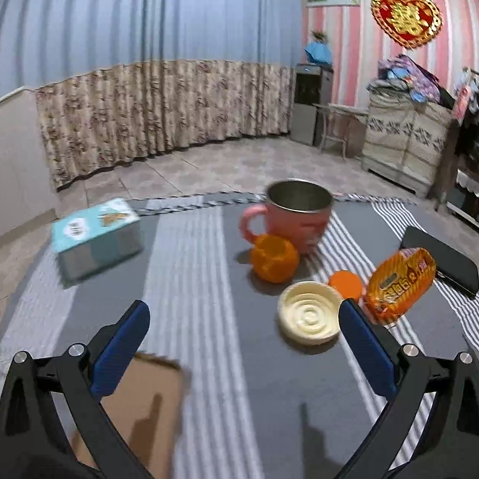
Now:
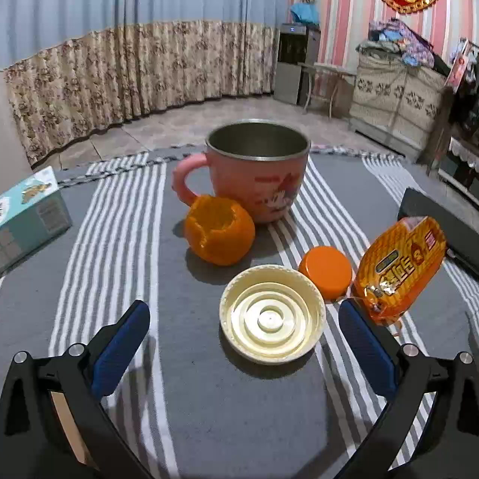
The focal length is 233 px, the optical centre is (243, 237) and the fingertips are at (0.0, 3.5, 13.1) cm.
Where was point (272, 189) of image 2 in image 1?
[310, 231]
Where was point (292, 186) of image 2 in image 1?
[323, 230]
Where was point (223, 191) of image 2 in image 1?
[276, 231]
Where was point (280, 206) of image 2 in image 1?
[313, 243]
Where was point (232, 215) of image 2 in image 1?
[285, 248]
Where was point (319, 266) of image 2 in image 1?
[340, 283]
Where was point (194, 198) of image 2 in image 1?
[254, 236]
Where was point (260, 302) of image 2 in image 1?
[303, 306]
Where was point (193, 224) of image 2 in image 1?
[260, 253]
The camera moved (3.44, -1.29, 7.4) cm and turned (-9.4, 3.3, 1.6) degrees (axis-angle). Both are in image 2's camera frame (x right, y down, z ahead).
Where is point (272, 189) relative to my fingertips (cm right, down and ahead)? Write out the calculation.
Match in image 1: (310, 231)
Lens distortion: too large to triangulate
Depth by eye ≈ 15.4 cm
Right of the camera ≈ 2.0 cm
Down from the camera ≈ -3.3 cm
From the fingertips = (right, down, depth) - fingertips = (2.0, -3.3, 15.4) - (0.0, 3.5, 13.1) = (2.0, -6.8, 2.3) cm
Between the fingers? no
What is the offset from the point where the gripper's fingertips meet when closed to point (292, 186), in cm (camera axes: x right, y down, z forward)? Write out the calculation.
Match in image 1: (323, 230)
Lens distortion: too large to triangulate
Depth by eye ≈ 16.3 cm
Right of the camera ≈ 3.6 cm
Down from the camera ≈ -3.7 cm
From the fingertips = (right, down, depth) - fingertips = (3.6, -3.7, 16.3) - (0.0, 3.5, 13.1) = (3.6, -7.2, 3.2) cm
Between the fingers? no
